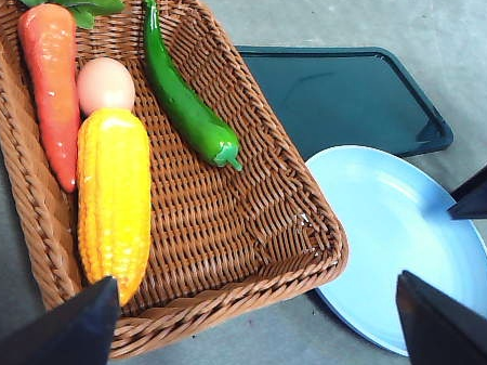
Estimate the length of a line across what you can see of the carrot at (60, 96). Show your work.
Actual span ~ 13.0 cm
Opposite edges: (42, 4), (76, 177)
Apparent span = sqrt((76 - 42)**2 + (177 - 4)**2) = 176 px
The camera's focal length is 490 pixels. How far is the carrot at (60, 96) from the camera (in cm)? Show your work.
Distance = focal length * actual span / apparent span = 490 * 13.0 / 176 = 36.2 cm
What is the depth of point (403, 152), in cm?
53.6
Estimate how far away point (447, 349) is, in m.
0.094
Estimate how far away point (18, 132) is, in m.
0.293
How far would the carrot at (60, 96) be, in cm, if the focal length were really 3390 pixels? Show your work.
Distance = focal length * actual span / apparent span = 3390 * 13.0 / 176 = 250.4 cm
